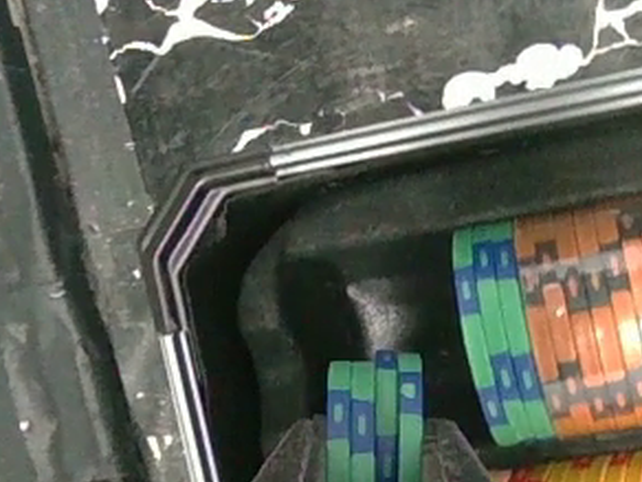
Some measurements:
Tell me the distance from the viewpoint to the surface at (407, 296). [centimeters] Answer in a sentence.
In camera coordinates, the surface at (407, 296) has a depth of 16.9 cm.

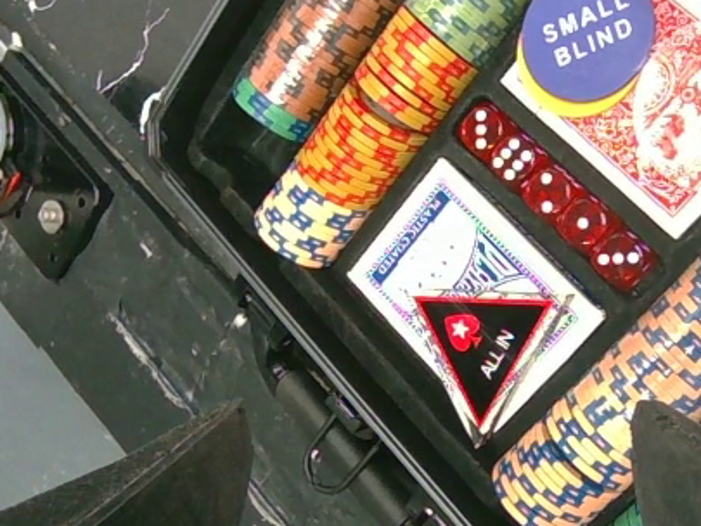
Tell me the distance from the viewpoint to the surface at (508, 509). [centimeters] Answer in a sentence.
In camera coordinates, the surface at (508, 509) has a depth of 26.1 cm.

